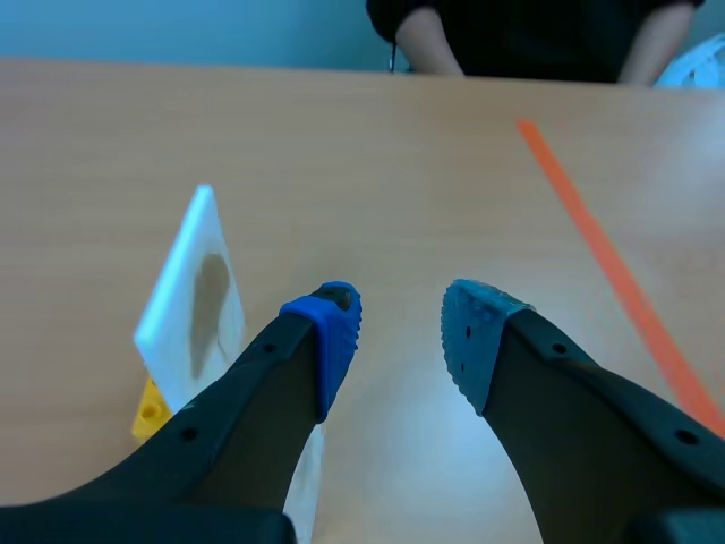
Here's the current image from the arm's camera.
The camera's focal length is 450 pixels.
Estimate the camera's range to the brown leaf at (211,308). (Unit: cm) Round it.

19 cm

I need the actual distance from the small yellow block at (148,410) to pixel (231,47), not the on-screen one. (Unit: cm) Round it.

75 cm

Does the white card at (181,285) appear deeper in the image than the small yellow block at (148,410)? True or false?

false

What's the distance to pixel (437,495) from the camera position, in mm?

212 mm

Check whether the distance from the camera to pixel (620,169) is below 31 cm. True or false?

false

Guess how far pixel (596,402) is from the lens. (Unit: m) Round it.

0.07 m

